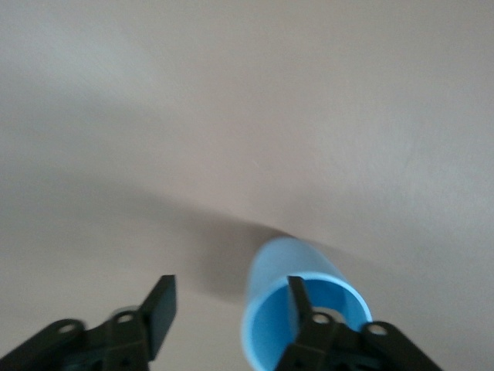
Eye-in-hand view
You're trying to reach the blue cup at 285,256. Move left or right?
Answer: Right!
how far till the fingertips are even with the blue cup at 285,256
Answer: 4.2 cm ahead.
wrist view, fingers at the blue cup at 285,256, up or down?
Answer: That's a move up.
